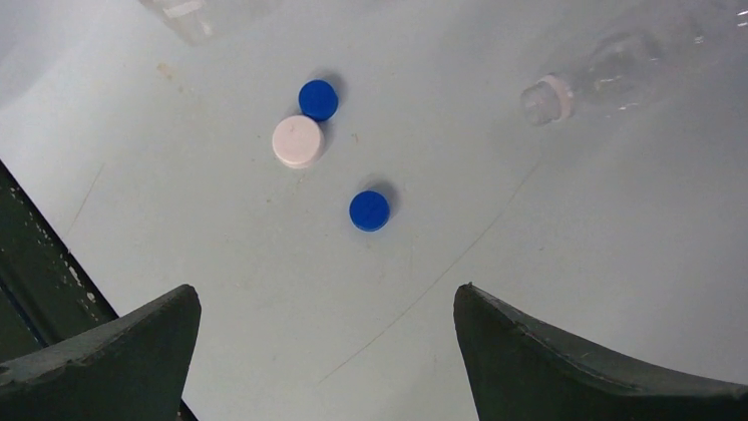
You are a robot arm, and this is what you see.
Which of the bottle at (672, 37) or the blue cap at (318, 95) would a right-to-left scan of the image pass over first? The bottle.
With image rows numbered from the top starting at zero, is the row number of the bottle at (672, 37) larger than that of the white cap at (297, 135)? No.
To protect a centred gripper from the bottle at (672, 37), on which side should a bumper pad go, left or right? Right.
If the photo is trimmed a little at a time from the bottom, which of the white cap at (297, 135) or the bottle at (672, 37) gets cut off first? The white cap.
